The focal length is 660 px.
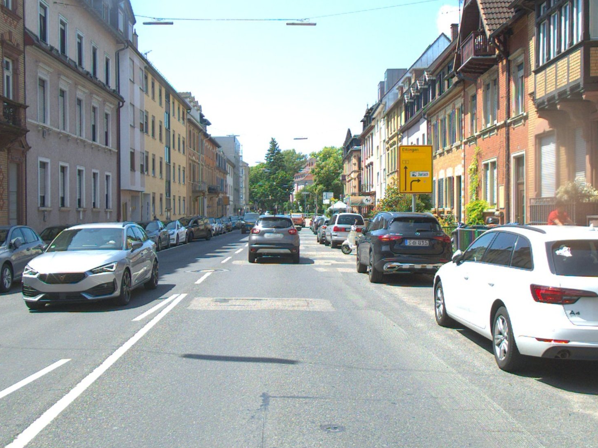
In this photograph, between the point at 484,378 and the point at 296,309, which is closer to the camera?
the point at 484,378

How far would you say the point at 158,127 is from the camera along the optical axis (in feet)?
169

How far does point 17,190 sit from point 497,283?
22500 mm

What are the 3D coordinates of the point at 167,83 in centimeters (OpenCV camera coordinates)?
(-1049, -1063, 5219)

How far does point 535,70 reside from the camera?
20182 millimetres

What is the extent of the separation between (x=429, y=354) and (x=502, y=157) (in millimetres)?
19922

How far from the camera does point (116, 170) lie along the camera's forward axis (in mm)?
38893

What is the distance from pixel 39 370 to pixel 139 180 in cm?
3663

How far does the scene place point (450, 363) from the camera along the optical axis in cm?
717

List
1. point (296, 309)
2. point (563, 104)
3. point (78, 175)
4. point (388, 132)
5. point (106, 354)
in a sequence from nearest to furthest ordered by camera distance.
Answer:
point (106, 354), point (296, 309), point (563, 104), point (78, 175), point (388, 132)

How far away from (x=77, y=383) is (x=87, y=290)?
5374 mm

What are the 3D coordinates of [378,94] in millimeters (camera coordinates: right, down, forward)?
(8632, -13398, 71730)

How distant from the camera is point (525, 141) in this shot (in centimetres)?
2401

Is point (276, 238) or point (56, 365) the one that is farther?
point (276, 238)

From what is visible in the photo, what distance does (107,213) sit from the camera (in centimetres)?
3674

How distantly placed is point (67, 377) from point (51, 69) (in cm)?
2472

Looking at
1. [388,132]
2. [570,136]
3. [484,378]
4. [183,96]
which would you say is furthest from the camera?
[183,96]

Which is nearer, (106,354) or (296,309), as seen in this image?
(106,354)

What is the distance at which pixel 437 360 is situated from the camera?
736cm

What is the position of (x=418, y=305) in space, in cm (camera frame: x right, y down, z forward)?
(214, 139, 1191)

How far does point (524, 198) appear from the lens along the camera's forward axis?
81.5 ft

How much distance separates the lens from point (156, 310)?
1124cm

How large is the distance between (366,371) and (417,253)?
857 cm
